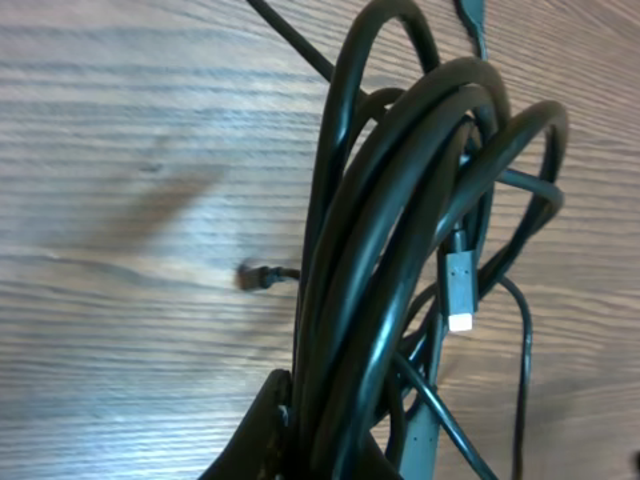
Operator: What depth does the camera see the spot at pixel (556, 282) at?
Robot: The camera is 33.1cm from the spot at pixel (556, 282).
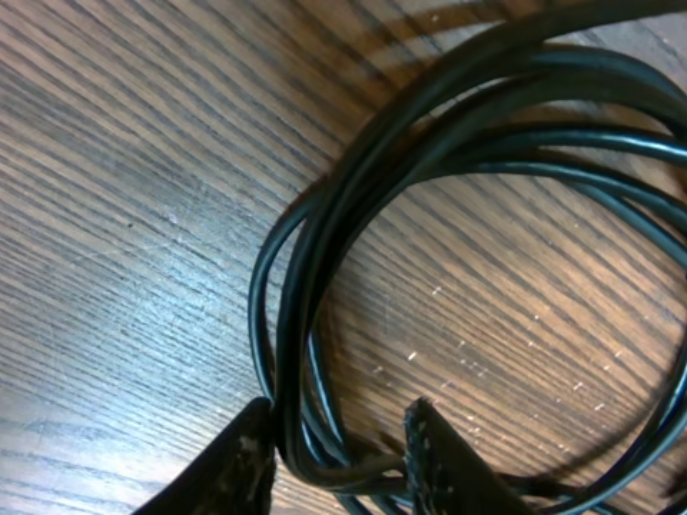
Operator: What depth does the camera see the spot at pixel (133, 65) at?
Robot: The camera is 9.6cm from the spot at pixel (133, 65).
